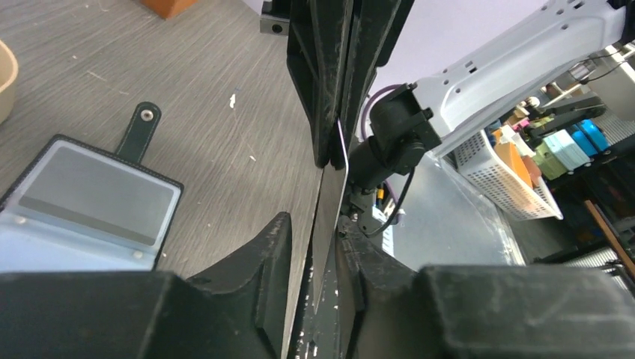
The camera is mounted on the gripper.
What's the distance to the surface at (228, 330) from the camera position?
approximately 5.4 cm
How far is the surface at (616, 58) from me, looking through this camera?
approximately 74.9 cm
Estimate the distance that separates the surface at (237, 182) and the surface at (368, 60).
approximately 23.7 cm
